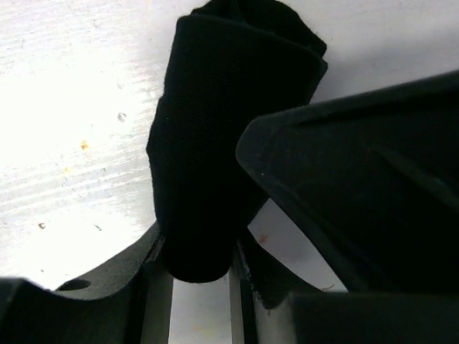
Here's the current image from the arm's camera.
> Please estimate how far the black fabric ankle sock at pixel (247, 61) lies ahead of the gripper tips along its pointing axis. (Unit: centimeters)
0.7 centimeters
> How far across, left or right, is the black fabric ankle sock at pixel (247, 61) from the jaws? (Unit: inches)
right: 0.6 inches
